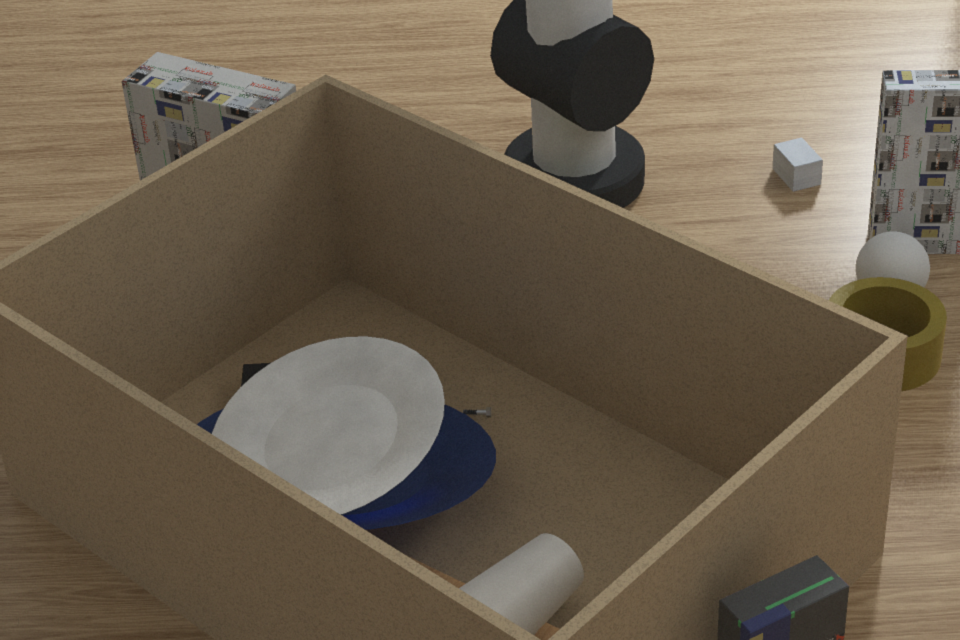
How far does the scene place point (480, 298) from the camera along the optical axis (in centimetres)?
171.7

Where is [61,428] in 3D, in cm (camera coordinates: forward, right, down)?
(149.6, -32.3, 8.4)

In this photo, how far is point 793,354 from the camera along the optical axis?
1475mm

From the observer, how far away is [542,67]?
1831mm

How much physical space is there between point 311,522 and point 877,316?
67.0 cm

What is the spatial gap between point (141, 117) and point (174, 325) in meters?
0.210

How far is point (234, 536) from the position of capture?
1.381 metres

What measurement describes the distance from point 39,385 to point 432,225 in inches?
15.59

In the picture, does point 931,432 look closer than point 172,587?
No

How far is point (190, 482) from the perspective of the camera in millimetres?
1387

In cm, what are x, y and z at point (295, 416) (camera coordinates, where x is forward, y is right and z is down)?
(155.7, -14.8, 7.7)

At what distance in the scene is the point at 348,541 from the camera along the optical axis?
4.162 feet

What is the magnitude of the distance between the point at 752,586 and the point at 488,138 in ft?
2.797

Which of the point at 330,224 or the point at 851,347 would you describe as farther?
the point at 330,224

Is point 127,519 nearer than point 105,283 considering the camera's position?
Yes

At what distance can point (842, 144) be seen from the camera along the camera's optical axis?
78.62 inches

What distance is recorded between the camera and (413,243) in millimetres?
1746
